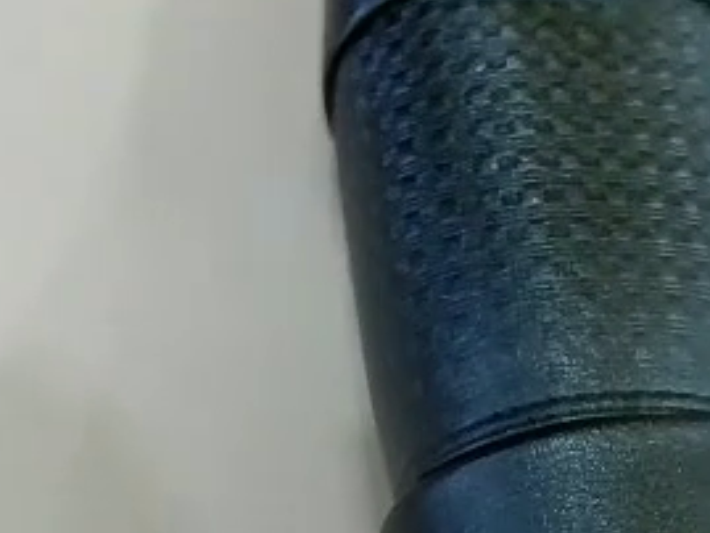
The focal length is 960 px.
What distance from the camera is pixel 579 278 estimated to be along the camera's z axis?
124mm

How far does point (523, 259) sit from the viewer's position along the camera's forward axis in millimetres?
127

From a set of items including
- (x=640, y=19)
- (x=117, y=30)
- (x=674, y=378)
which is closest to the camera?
(x=674, y=378)

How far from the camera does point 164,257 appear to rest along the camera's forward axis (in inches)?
7.70

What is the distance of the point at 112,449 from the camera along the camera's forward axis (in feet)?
0.649

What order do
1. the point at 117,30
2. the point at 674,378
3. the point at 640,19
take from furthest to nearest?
the point at 117,30 → the point at 640,19 → the point at 674,378

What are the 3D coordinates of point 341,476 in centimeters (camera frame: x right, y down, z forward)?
(-0.3, 4.3, 19.5)

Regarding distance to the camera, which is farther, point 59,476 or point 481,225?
point 59,476

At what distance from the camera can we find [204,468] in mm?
197

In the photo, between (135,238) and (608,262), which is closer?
(608,262)

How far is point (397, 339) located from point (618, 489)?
0.131ft

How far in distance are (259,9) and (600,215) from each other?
9.5 cm

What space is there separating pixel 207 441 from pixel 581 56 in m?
0.111

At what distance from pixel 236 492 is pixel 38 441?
45 mm

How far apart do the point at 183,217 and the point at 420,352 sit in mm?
80

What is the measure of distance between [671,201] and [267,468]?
0.345 ft

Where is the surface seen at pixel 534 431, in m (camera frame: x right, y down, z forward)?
(0.022, 0.020, 0.117)

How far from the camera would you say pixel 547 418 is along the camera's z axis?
0.117 meters

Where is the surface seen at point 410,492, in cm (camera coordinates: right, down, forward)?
(0.7, 3.0, 12.7)

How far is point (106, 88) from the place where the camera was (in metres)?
0.195

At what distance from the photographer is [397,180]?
0.458 ft

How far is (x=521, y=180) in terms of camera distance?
0.131 meters

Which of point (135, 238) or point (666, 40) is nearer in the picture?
point (666, 40)
